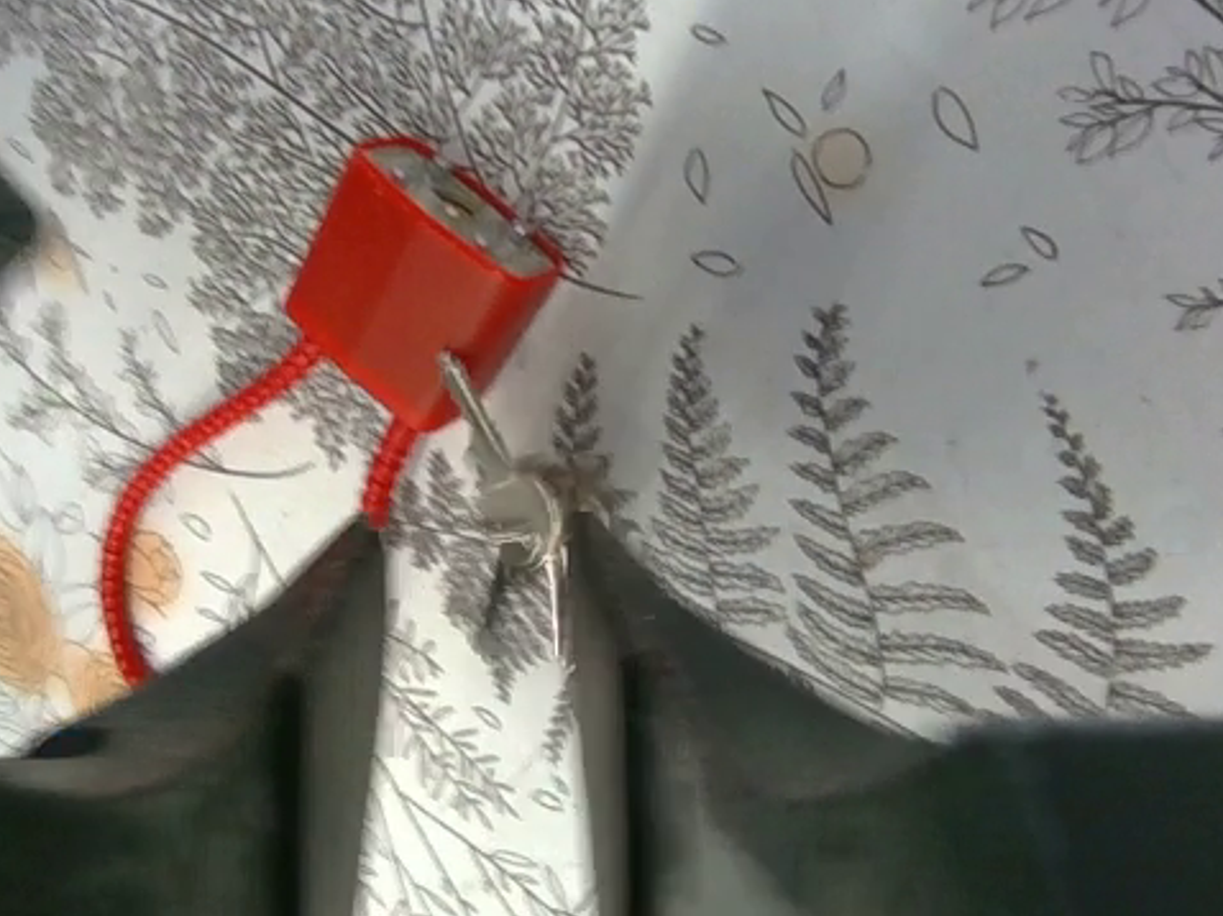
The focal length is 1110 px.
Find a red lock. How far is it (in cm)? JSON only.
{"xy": [428, 275], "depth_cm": 15.4}
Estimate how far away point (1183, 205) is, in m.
0.122
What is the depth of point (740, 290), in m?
0.152
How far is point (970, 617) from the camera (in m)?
0.144
